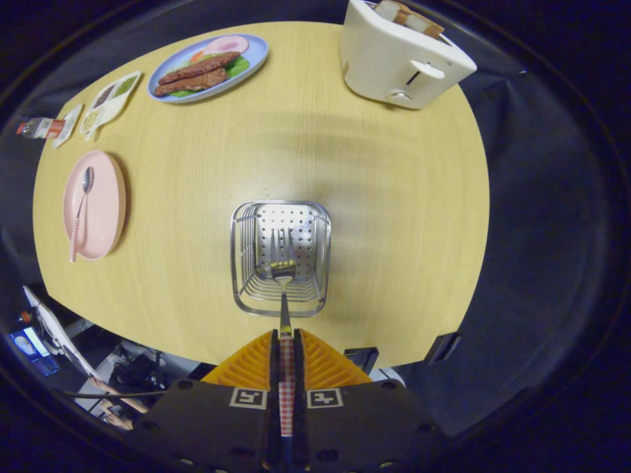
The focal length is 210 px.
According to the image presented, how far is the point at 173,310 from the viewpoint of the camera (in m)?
0.253

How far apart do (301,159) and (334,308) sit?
229 millimetres

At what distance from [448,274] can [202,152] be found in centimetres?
42.5

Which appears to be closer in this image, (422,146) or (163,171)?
(163,171)

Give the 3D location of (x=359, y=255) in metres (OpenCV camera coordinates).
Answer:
(0.057, 0.029, 0.271)

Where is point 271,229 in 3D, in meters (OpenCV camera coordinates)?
(-0.051, -0.009, 0.246)

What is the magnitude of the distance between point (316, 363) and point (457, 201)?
1.074 feet

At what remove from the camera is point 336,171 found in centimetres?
25.7

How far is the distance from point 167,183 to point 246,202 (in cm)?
13.0

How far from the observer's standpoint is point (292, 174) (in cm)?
25.2

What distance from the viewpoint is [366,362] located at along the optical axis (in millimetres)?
273

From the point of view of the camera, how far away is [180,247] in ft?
0.808

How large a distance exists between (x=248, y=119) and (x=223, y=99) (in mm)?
65

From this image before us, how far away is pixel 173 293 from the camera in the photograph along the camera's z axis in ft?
0.823

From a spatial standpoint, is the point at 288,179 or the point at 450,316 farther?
the point at 450,316

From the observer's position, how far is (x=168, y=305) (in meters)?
0.252

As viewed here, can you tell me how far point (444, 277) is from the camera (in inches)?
11.48

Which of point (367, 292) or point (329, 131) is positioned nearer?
point (329, 131)

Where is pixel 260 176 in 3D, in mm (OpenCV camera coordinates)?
(-67, -87, 249)

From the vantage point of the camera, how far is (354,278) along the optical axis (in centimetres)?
27.4

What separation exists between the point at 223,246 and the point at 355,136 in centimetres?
24.1
